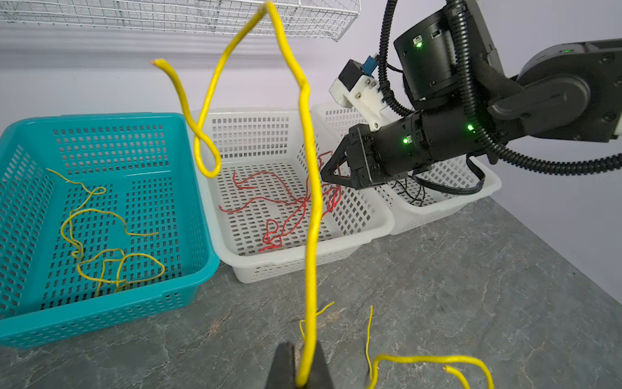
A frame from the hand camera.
**Question:** At what distance from the camera does the point at (447, 177) appear?
a. 639 mm
b. 259 mm
c. 407 mm
d. 1004 mm
**Answer:** a. 639 mm

**Question:** Which one is deeper in the image, the point at (144, 128) or the point at (545, 221)?
a. the point at (545, 221)
b. the point at (144, 128)
**Answer:** a. the point at (545, 221)

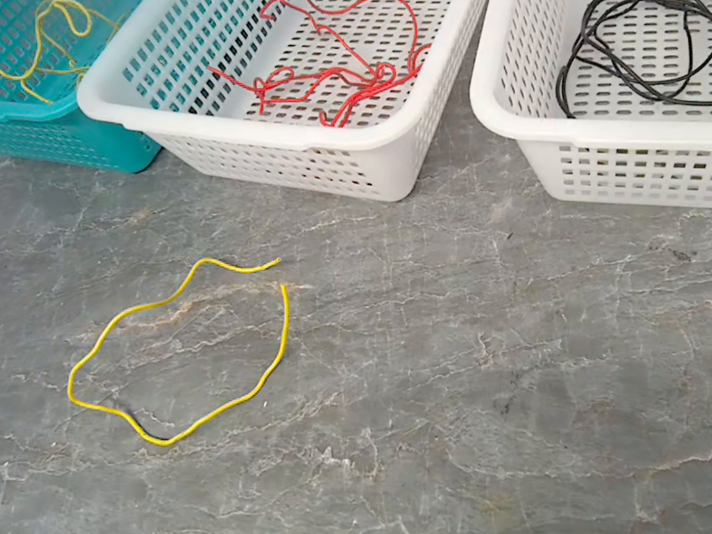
**Question:** At what distance from the camera does the point at (632, 233) appear?
a. 210 mm
b. 367 mm
c. 640 mm
**Answer:** b. 367 mm

**Question:** Which one is deeper in the image, the point at (578, 134) or the point at (453, 232)?
a. the point at (578, 134)
b. the point at (453, 232)
**Answer:** b. the point at (453, 232)

